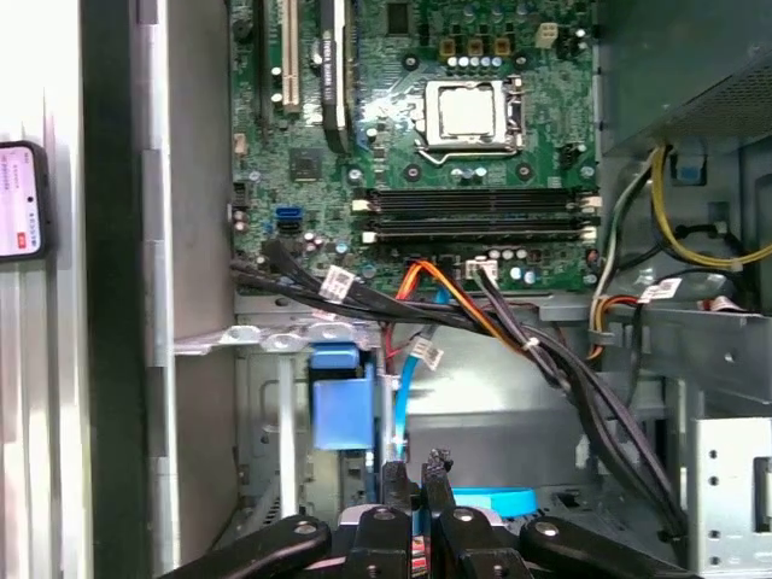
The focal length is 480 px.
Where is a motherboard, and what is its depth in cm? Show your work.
Position in the image: (408, 132)
Endpoints: (233, 146), (595, 146)
Size in pixels = 595 - 233 = 362 px
Physical size: about 24.2 cm
Distance = focal length * physical size / size in pixels = 480 * 24.2 / 362 = 32.1 cm
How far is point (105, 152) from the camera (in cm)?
16.0
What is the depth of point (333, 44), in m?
0.250
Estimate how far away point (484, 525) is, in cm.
11.2
